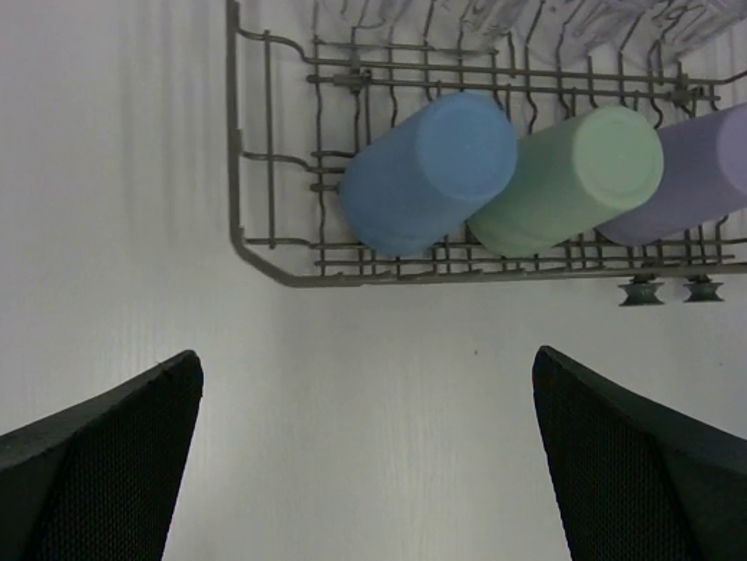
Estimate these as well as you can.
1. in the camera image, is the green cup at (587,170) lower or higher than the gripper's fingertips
higher
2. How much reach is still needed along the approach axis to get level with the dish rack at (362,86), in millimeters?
310 millimeters
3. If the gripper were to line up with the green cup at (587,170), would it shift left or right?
right
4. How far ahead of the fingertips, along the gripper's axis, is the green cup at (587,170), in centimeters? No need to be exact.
17 centimeters
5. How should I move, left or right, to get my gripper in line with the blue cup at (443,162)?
right
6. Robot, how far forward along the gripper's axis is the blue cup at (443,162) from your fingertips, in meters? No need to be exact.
0.16 meters
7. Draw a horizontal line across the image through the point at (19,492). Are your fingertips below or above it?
above
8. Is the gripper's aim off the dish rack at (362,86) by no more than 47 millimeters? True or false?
false
